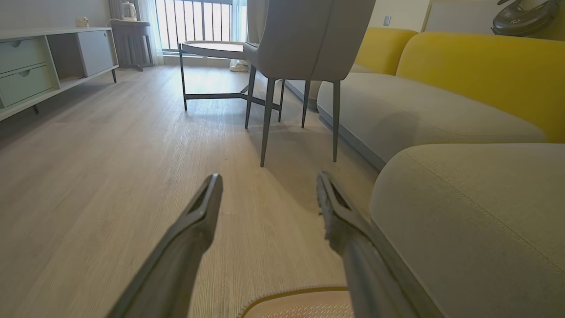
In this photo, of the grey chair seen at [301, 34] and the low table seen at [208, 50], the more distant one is the low table.
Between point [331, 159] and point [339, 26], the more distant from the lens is point [331, 159].
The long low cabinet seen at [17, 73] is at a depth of 1.154 m.
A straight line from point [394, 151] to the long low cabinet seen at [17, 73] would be 1.957 m long.
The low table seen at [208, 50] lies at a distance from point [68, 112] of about 1.139 m.
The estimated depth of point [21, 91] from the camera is 1.184 m.
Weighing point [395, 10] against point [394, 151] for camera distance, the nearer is point [394, 151].
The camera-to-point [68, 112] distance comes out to 1.580 m.
